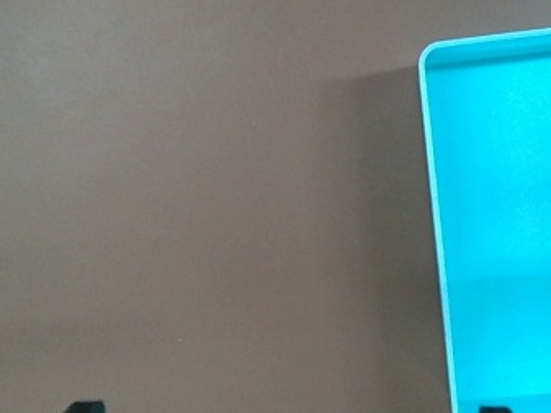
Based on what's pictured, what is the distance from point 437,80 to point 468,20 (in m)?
0.055

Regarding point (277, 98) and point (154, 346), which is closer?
point (277, 98)

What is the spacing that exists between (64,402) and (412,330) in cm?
32.4

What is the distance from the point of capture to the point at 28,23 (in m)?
0.544

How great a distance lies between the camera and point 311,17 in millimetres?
514

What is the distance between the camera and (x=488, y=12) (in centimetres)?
49.5

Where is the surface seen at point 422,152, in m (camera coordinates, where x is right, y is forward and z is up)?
(0.124, 0.521, 0.045)

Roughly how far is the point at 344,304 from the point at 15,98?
0.331 meters

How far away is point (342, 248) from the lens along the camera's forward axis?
544 mm

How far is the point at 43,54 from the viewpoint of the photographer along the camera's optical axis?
0.547 meters

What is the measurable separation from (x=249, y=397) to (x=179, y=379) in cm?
6.5

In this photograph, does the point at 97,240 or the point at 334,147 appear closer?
the point at 334,147

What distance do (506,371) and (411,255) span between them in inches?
5.32

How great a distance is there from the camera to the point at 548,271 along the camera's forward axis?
523 millimetres

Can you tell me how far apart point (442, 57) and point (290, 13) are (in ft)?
0.431

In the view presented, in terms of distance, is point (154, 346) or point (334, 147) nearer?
point (334, 147)

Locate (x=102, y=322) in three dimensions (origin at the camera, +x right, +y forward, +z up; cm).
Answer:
(-15.2, 58.3, -10.3)

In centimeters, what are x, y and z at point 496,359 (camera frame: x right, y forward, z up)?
(19.4, 54.3, -13.5)

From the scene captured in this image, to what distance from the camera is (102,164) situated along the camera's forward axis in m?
0.557

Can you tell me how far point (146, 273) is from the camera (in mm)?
569

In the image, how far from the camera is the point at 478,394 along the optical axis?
55.0cm
